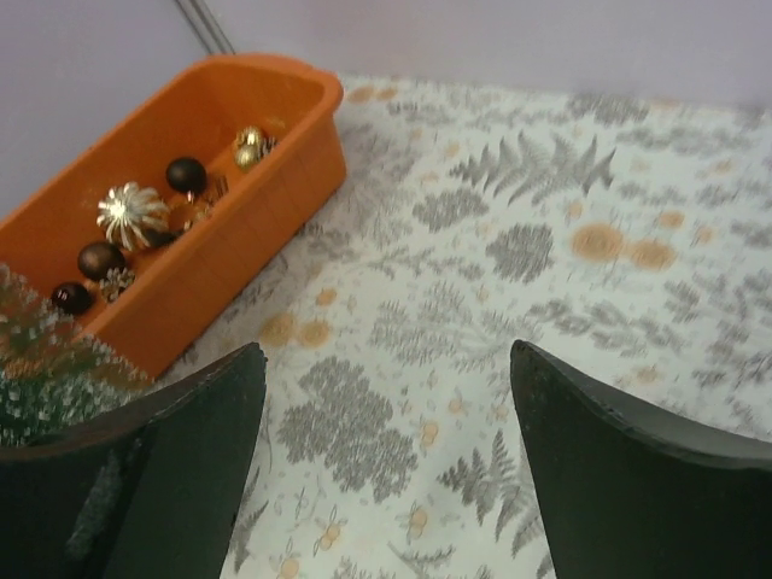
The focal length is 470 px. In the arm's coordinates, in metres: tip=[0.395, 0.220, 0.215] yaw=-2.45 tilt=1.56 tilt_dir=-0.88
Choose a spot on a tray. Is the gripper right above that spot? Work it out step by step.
Tray: pixel (259, 182)
Where the gripper would land: (488, 515)
Error right in the image ≈ -0.141 m
Error up in the image ≈ 0.248 m
Image right, in the arm's axes = (cos(yaw), sin(yaw)) = (cos(-2.45), sin(-2.45)) = (-0.770, -0.638)
Image up, in the arm's axes = (-sin(yaw), cos(yaw)) = (0.638, -0.770)
Move = error right × image right + error up × image up = -0.141 × (-0.770, -0.638) + 0.248 × (0.638, -0.770) = (0.267, -0.101) m
Goal = tip + move = (0.395, 0.220) + (0.267, -0.101) = (0.662, 0.119) m
Distance to move = √(0.267² + (-0.101)²) = 0.285 m
Lined up (within 0.02 m)? 0.285 ≥ 0.02, so no
